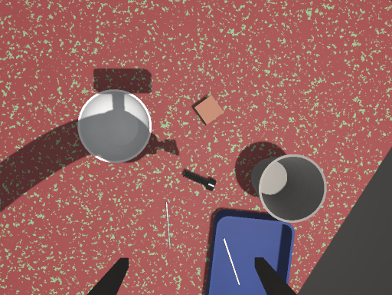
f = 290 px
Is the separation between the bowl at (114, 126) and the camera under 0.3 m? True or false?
False
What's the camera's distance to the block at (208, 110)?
~0.422 m
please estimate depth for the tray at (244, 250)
~0.460 m
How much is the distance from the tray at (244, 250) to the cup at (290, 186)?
~0.123 m
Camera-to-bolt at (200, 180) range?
~0.441 m
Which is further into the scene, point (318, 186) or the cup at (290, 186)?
The cup at (290, 186)
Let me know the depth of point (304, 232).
~0.466 m
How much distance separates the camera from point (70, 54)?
~0.442 m
